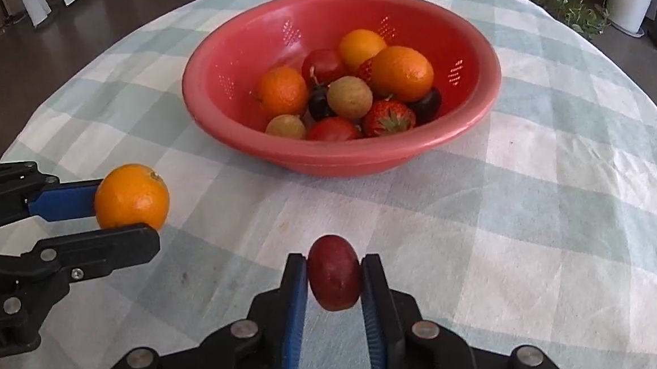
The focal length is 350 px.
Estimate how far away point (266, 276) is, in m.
0.174
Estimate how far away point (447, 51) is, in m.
0.232
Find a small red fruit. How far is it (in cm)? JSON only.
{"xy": [334, 280], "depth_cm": 11.4}
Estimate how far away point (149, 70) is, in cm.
31.0
